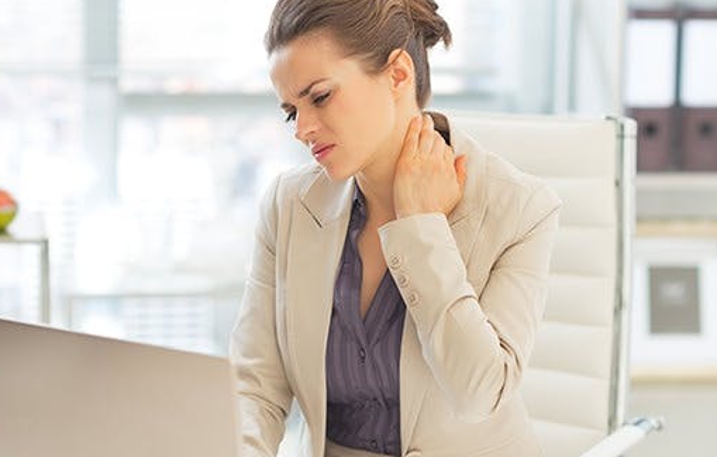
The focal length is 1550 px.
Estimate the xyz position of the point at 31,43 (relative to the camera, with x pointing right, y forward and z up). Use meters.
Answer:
(-0.73, 3.46, 0.41)

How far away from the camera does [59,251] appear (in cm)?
351

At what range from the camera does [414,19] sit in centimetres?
198

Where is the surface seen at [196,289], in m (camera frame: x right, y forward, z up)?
(-0.36, 3.44, -0.14)

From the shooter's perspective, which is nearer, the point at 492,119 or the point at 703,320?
the point at 492,119

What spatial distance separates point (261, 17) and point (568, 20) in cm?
69

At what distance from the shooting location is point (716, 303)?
135 inches

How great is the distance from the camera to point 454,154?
6.60ft

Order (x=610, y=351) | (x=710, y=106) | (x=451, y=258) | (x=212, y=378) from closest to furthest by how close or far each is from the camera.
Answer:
(x=212, y=378) → (x=451, y=258) → (x=610, y=351) → (x=710, y=106)

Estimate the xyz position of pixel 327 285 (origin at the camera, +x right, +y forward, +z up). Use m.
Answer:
(-0.04, 1.98, -0.07)

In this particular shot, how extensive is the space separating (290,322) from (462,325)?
0.85 feet

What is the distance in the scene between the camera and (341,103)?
74.2 inches

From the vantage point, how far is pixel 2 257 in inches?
139

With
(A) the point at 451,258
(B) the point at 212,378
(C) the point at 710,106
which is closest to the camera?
(B) the point at 212,378

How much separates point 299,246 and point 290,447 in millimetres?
1626

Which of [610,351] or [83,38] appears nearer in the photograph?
[610,351]

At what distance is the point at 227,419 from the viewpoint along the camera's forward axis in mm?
1308

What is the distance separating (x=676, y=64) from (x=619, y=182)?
912mm

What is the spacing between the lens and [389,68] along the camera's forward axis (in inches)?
76.3

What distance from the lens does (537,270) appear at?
1.95 m

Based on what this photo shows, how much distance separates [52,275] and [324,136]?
5.68 ft

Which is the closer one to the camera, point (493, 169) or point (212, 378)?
point (212, 378)

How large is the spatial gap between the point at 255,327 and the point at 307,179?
0.21 meters
